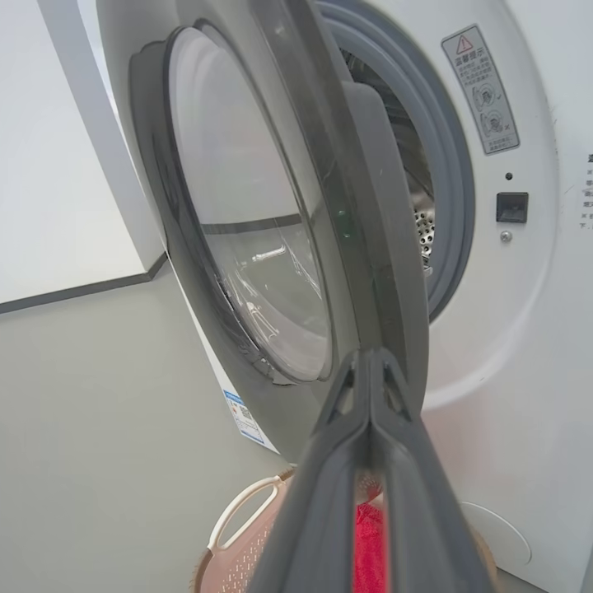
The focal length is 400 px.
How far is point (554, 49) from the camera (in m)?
0.214
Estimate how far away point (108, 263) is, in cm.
143.8
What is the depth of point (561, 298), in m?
0.273
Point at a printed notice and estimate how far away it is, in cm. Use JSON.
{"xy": [464, 46], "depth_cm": 25.1}
